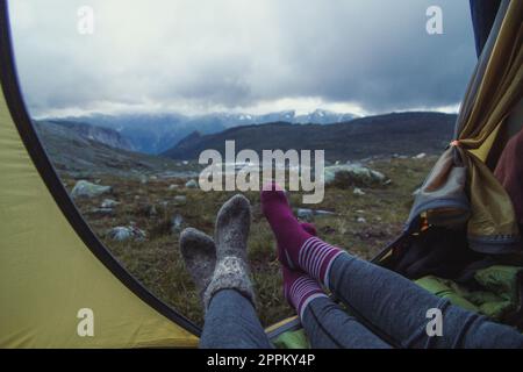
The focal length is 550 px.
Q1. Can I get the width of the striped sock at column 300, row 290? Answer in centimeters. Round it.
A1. Width-wise, the striped sock at column 300, row 290 comes in at 8 cm.

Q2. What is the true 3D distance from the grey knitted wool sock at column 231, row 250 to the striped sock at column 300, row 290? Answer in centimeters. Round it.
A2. Straight-line distance, the grey knitted wool sock at column 231, row 250 to the striped sock at column 300, row 290: 21 cm.

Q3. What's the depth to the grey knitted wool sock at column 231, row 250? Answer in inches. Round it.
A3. The camera sees the grey knitted wool sock at column 231, row 250 at a depth of 54 in.

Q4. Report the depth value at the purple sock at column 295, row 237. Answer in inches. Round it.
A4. In this image, the depth of the purple sock at column 295, row 237 is roughly 53 in.

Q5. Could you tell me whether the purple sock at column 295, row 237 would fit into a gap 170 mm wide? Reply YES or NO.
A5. YES

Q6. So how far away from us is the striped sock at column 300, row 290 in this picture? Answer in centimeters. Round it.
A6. The estimated depth of the striped sock at column 300, row 290 from the camera is 127 cm.

